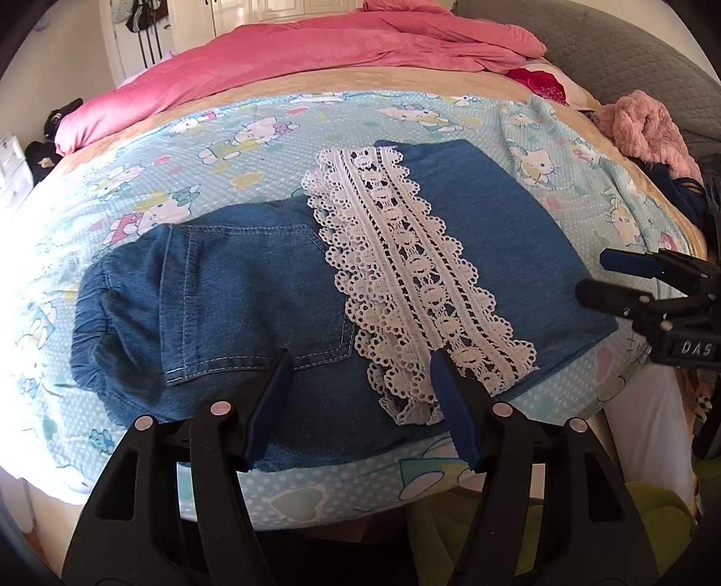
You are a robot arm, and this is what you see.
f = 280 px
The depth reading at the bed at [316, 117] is 330 mm.
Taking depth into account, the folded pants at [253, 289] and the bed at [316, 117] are 300 mm apart.
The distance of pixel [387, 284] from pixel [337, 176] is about 98 mm.
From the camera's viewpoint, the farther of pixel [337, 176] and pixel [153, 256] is pixel [337, 176].
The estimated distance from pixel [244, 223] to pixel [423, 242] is 121 mm.
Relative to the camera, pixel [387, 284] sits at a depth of 150 mm.
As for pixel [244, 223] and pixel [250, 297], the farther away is pixel [244, 223].
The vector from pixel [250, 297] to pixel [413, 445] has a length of 117 mm.
